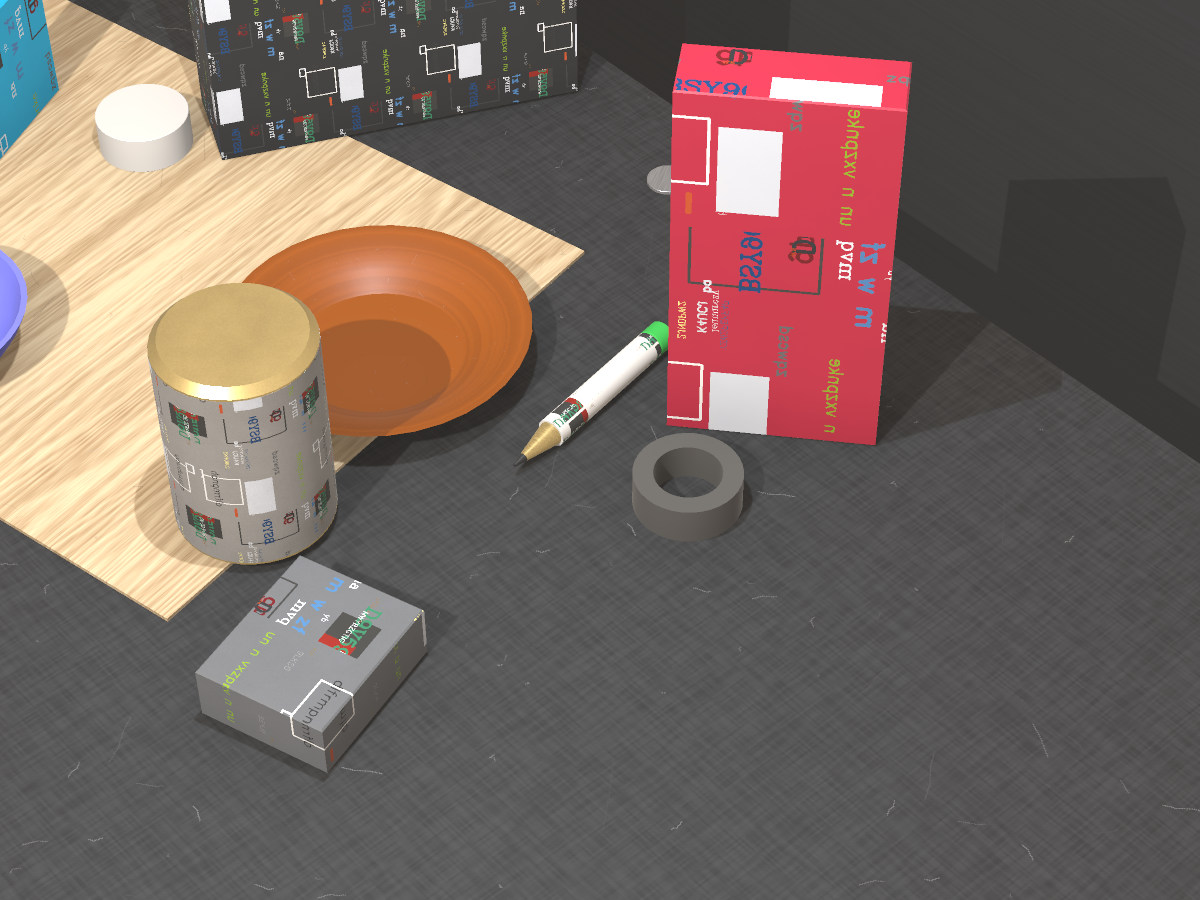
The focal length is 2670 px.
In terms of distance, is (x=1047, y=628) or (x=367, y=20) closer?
(x=1047, y=628)

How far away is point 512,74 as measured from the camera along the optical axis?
1419 mm

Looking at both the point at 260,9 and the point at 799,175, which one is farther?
the point at 260,9

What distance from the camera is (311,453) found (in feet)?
3.827

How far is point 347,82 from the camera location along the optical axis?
1390mm

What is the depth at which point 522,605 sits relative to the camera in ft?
3.879

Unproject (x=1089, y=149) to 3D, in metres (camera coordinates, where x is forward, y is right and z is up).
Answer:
(1.558, 0.286, 0.175)

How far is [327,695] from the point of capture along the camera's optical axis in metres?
1.110

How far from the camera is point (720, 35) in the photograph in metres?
1.786

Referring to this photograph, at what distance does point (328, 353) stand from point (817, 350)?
0.242 m

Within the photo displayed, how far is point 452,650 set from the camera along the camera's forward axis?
1164 mm

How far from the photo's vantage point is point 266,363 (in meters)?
1.130

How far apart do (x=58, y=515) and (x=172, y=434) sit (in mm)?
100

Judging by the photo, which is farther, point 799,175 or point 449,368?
point 449,368

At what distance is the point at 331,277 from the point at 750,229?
0.250m

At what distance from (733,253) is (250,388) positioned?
0.223m

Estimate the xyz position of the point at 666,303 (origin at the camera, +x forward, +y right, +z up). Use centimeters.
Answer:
(132.3, 3.3, 7.3)

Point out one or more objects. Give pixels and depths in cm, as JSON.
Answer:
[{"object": "cylinder", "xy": [144, 127], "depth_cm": 138.8}, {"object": "plate", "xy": [405, 323], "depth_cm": 130.5}]
